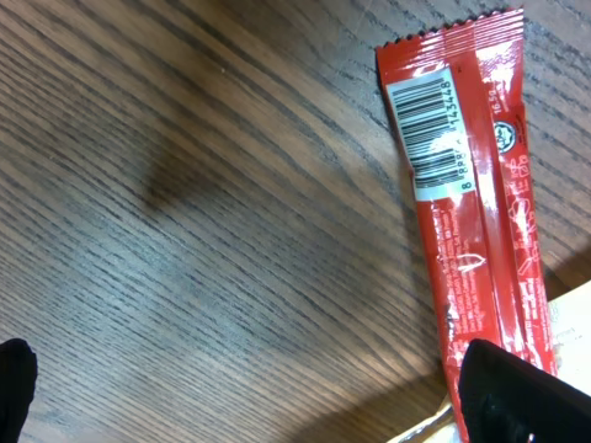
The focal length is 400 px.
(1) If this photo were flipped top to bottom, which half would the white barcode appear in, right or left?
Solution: Right.
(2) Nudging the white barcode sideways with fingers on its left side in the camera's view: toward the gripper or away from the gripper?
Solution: Away from the gripper.
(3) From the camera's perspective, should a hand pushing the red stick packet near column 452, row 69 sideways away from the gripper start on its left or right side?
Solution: Left.
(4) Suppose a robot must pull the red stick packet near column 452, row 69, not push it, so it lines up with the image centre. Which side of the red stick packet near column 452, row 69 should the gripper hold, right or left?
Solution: Left.
